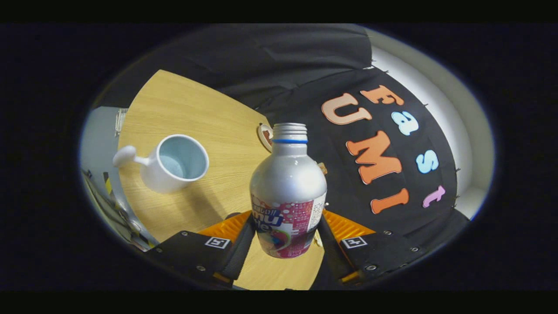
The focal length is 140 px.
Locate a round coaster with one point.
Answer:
(264,134)

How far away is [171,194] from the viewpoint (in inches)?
7.15

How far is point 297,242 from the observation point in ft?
0.371

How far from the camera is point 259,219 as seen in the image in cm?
11.3

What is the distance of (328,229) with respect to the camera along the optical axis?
103 mm

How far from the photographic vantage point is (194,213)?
21.1 centimetres

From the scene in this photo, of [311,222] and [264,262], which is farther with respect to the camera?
[264,262]

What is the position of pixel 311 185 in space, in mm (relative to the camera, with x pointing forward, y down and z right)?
(103, 22, 22)

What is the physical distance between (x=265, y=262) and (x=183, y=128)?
0.463 metres

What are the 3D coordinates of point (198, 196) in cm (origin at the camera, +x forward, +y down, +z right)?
(23.9, 8.6, -17.4)

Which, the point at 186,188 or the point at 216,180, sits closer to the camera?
the point at 186,188

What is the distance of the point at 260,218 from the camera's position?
0.111m

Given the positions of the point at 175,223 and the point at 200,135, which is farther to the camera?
the point at 200,135

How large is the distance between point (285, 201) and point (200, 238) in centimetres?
7.2

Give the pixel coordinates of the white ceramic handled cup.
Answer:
[174,163]

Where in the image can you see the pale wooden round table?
(192, 113)

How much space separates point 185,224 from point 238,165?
0.277m

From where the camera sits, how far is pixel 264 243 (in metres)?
0.122

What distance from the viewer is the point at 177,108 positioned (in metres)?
0.254

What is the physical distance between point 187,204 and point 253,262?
23.6 cm
